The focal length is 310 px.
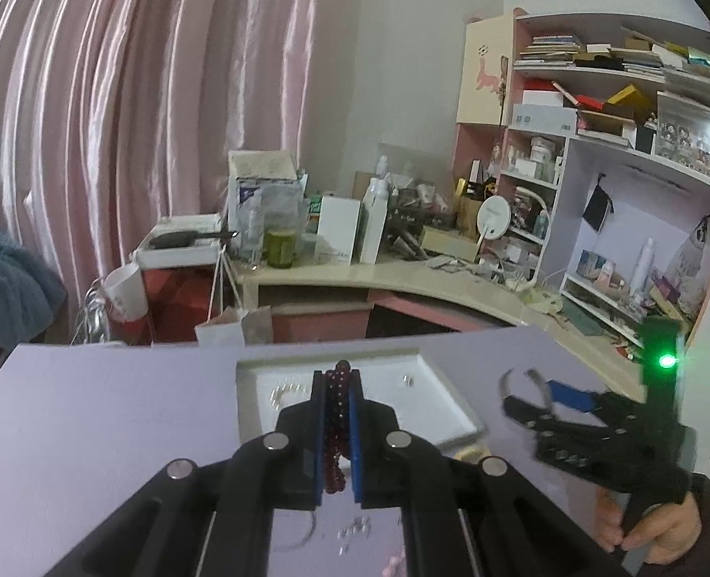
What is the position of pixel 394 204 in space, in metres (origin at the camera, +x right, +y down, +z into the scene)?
(0.146, -0.311, 1.115)

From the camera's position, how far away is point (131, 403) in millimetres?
315

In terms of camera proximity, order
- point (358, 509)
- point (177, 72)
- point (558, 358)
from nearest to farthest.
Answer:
point (358, 509), point (558, 358), point (177, 72)

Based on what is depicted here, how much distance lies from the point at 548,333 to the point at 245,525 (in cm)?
87.7

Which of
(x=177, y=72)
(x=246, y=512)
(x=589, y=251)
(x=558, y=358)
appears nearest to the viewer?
(x=246, y=512)

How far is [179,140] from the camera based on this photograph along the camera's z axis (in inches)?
30.85

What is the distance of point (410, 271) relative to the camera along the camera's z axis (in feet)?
3.171

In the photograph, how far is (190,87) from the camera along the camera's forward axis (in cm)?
72.9

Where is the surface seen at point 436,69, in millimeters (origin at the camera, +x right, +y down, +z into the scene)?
(368, -955, 1077)

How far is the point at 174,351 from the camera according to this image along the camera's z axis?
429 millimetres

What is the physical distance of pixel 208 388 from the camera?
379mm

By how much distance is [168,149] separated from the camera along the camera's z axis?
2.576 feet

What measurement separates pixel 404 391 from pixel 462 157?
1.212 meters

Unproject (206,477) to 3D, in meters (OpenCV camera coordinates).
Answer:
(-0.034, 0.043, 0.056)

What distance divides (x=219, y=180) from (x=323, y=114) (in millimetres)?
438

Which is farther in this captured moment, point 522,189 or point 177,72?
point 522,189

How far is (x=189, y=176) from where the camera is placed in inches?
33.89

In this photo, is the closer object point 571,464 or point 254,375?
point 571,464

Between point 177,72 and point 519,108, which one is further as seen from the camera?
point 519,108

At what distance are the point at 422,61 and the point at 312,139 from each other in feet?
2.019

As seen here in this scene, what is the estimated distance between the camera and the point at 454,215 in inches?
50.02

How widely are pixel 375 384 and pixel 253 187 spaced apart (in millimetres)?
640

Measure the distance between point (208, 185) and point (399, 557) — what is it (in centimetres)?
108.5
